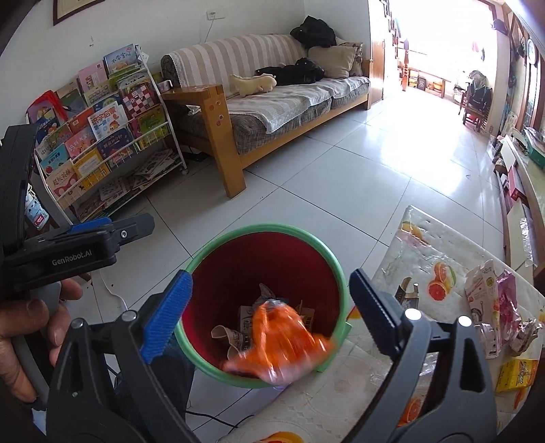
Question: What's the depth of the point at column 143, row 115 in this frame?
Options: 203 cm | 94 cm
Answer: 94 cm

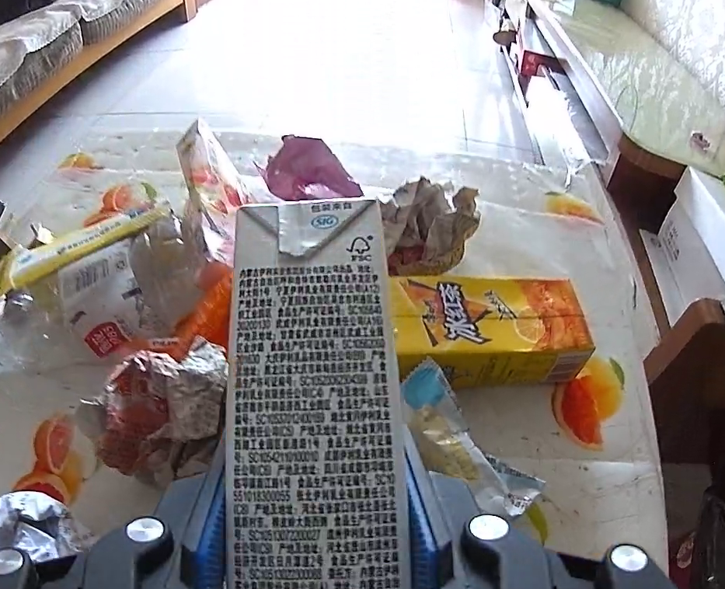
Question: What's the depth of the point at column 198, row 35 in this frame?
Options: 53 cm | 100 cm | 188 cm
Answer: 188 cm

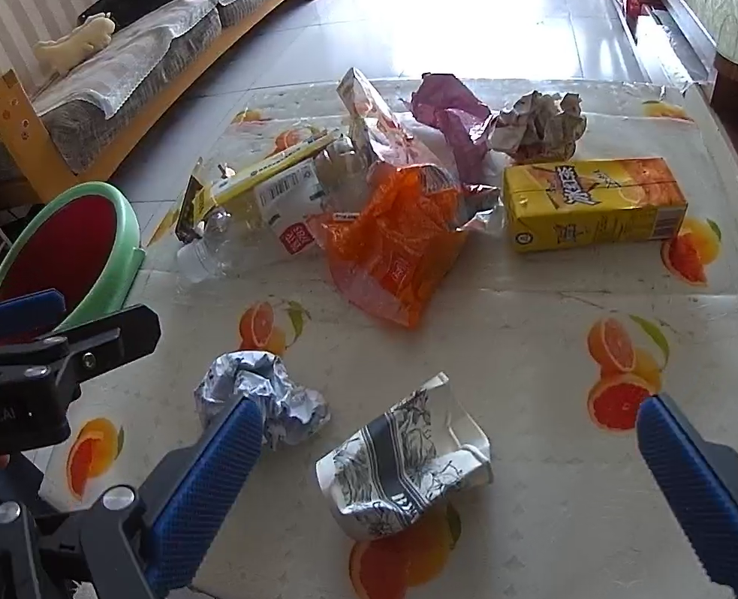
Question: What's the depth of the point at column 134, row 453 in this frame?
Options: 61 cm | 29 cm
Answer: 29 cm

